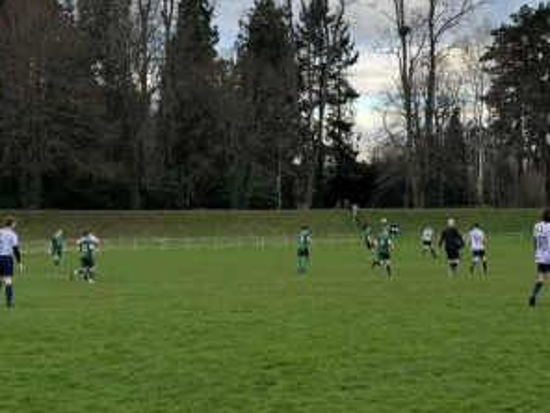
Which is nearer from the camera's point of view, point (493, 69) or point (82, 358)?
point (82, 358)

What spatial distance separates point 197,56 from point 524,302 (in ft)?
193

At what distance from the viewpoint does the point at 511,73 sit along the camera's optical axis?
7280 centimetres

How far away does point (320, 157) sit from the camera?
7604cm

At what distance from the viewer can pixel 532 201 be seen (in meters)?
77.0

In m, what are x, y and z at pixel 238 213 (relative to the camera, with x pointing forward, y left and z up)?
(68.02, 2.46, -0.43)

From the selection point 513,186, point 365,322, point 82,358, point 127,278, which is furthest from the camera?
point 513,186

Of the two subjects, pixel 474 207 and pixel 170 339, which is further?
pixel 474 207

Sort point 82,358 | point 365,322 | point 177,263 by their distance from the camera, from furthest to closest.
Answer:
point 177,263
point 365,322
point 82,358

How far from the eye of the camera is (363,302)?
19793mm

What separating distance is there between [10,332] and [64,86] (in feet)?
158

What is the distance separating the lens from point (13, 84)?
61396 mm

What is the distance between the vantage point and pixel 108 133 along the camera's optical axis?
64.0 meters

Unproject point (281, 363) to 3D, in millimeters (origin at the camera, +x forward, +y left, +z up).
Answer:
(12239, -103, -1994)

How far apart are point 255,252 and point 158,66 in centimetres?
2657

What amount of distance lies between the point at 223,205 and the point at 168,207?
182 inches

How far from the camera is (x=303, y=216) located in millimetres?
67383

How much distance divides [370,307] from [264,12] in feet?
202

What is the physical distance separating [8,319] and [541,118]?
61735mm

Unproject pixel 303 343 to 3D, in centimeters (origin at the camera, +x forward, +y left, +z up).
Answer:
(1393, -44, -198)

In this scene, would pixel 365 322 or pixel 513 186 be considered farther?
pixel 513 186

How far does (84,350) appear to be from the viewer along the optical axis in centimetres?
1365

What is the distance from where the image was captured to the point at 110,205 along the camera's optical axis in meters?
69.4
